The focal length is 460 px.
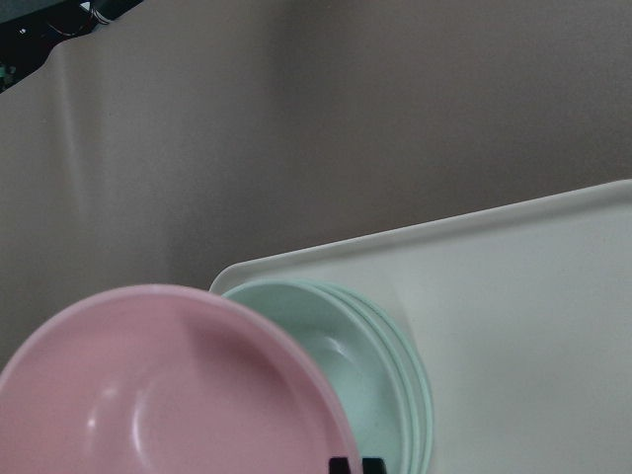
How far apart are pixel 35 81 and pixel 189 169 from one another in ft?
0.922

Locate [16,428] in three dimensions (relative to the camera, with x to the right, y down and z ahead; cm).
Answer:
(-12.0, 7.7, 18.1)

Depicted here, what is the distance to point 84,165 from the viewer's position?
0.458 metres

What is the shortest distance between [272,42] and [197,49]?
3.15 inches

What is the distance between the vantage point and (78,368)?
0.628ft

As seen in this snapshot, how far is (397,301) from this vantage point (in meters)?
0.285

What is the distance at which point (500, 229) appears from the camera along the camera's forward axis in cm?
26.2

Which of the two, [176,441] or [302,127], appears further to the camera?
[302,127]

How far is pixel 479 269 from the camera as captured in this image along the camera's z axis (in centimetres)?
26.5

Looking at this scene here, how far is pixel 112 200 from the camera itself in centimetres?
43.1

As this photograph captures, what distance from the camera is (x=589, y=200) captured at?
0.790 feet

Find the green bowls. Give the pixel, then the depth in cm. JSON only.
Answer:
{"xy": [345, 366], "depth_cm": 28.3}

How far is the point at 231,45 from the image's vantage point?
382mm

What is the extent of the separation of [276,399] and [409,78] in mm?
219

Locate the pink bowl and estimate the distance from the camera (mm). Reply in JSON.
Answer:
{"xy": [149, 396], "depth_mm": 199}

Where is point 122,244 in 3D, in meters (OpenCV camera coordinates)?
(-0.177, 0.008, 0.417)

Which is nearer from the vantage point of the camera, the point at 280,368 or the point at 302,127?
the point at 280,368

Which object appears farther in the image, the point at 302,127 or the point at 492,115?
the point at 302,127

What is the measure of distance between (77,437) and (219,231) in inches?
7.69
